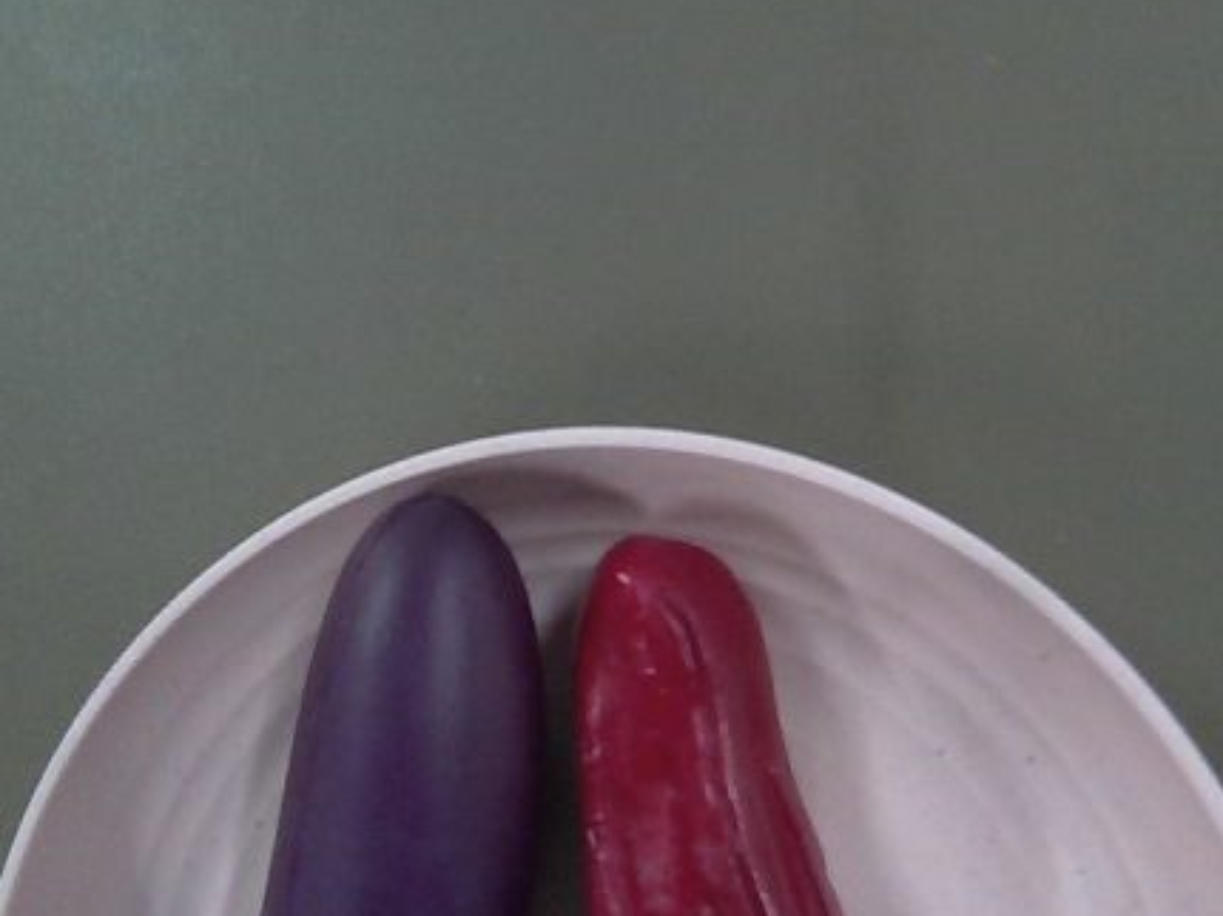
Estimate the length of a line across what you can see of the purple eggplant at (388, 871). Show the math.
Actual size: about 3.7 cm
Edge pixels: (276, 844), (525, 904)
Size in the image = sqrt((525 - 276)^2 + (904 - 844)^2) = 256 px
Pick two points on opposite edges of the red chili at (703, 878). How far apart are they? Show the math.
Actual size: about 3.4 cm
Edge pixels: (589, 895), (823, 862)
Size in the image = sqrt((823 - 589)^2 + (895 - 862)^2) = 236 px
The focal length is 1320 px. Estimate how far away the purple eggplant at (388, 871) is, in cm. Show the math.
Distance = focal length * actual size / size in the image = 1320 * 3.7 / 256 = 19.1 cm
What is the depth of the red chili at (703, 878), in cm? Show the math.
Distance = focal length * actual size / size in the image = 1320 * 3.4 / 236 = 19.0 cm
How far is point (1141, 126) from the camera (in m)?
0.209
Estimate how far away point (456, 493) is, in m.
0.203
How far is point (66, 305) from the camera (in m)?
0.250
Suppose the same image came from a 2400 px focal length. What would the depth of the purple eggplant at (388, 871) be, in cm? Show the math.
Distance = focal length * actual size / size in the image = 2400 * 3.7 / 256 = 34.7 cm
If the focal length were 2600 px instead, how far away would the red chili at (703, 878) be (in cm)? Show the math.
Distance = focal length * actual size / size in the image = 2600 * 3.4 / 236 = 37.5 cm
